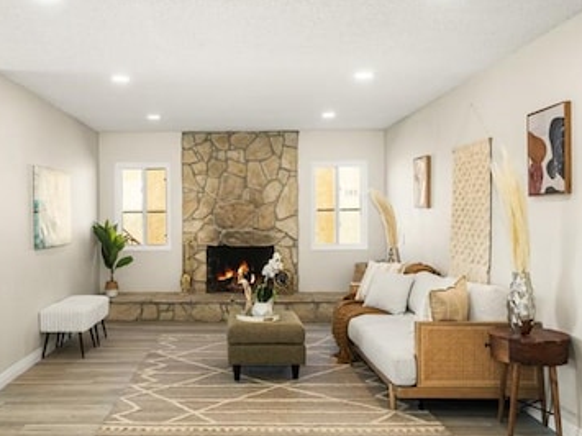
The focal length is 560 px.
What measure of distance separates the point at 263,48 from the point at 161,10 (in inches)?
36.6

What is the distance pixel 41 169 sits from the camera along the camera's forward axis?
5.15 meters

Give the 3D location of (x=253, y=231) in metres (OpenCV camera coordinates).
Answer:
(-0.55, 0.20, 7.87)

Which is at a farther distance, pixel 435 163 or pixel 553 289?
pixel 435 163

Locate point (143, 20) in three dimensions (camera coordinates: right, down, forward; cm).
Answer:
(-87, -116, 321)

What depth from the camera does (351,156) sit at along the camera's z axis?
317 inches

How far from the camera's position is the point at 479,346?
3854 mm

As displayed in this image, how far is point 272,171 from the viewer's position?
25.8ft

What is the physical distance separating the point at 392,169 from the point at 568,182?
410 cm

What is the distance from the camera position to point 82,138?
22.2 ft

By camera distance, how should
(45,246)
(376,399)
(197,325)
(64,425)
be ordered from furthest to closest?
(197,325) → (45,246) → (376,399) → (64,425)

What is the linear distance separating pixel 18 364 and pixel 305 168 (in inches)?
183

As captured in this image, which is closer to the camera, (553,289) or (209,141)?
(553,289)

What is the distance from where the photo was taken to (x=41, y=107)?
17.2 feet

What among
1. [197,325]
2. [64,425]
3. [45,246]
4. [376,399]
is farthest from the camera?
[197,325]

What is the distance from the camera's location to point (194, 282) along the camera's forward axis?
7.76 metres

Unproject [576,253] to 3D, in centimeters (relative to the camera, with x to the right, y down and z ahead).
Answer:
(167, 21, 355)

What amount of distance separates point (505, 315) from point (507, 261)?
1.51 feet

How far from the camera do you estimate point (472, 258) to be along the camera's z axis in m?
4.91

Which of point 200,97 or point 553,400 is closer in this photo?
point 553,400

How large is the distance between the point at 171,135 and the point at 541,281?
5.31 m

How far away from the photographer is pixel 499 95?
4508 mm

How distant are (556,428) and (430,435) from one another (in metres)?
0.71
